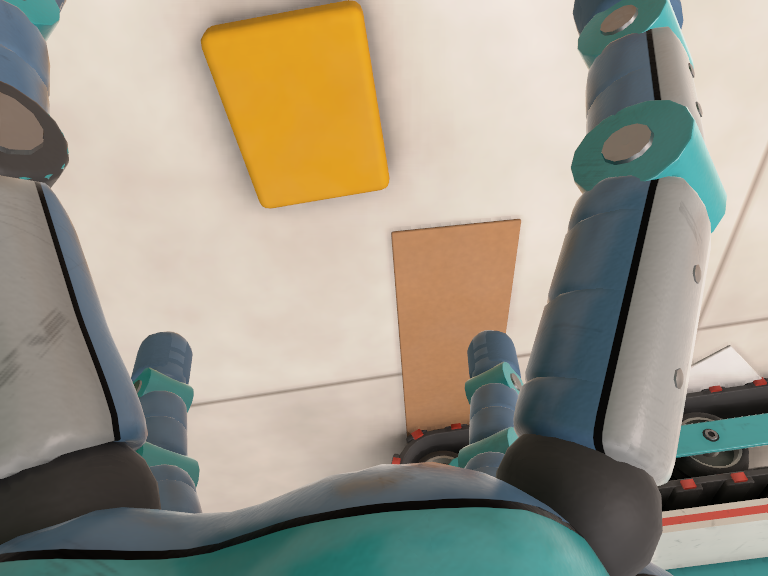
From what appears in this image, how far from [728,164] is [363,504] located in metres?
0.380

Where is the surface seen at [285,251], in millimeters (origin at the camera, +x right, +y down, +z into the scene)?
(-69, -26, 346)

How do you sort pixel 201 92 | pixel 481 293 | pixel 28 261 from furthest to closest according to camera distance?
pixel 481 293
pixel 201 92
pixel 28 261

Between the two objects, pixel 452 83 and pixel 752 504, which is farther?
pixel 752 504

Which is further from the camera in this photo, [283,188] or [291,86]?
[283,188]

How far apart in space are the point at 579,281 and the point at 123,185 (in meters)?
0.314

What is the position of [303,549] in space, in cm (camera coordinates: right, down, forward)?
(-0.5, 1.7, 3.2)

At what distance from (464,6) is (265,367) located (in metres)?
0.311

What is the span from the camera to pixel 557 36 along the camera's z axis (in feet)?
0.864

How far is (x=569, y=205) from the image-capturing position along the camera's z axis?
337 mm

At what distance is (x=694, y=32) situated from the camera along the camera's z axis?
0.267 m

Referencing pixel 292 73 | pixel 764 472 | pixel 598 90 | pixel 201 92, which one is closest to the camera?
pixel 598 90

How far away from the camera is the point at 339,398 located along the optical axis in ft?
1.527

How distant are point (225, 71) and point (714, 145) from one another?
0.296 m

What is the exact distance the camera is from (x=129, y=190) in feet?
1.005

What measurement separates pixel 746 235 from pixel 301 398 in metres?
0.385

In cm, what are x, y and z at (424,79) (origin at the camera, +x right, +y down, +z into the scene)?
(2.2, -11.5, 27.4)

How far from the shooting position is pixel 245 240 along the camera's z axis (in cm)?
33.7

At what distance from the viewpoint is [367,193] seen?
0.319 m

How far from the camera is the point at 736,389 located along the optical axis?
0.487 metres

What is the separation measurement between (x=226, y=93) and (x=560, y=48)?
0.179 metres

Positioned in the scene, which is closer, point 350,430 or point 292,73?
point 292,73

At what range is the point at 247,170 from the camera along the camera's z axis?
303mm
